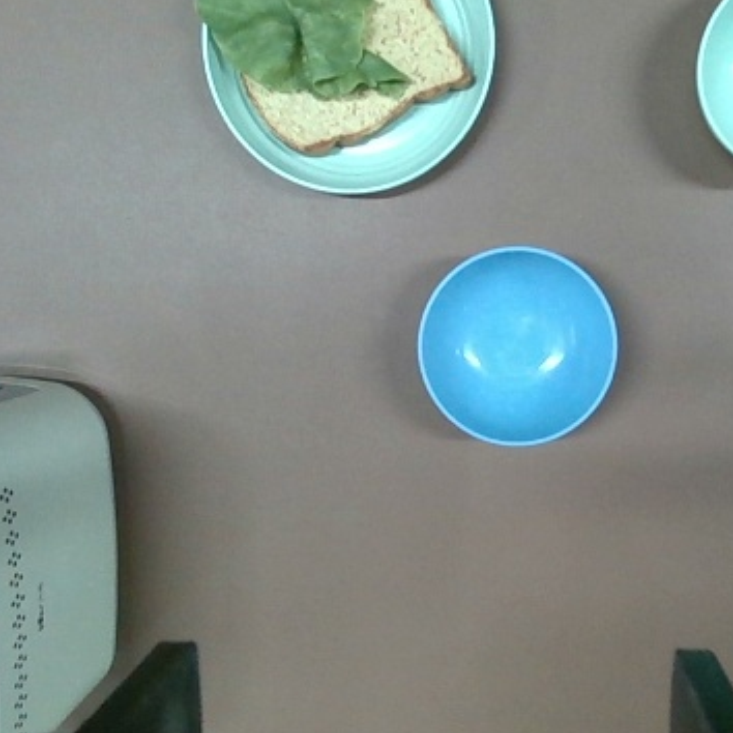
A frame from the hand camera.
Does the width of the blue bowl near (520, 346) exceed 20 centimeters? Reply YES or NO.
NO
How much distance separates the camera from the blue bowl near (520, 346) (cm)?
58.4 centimeters
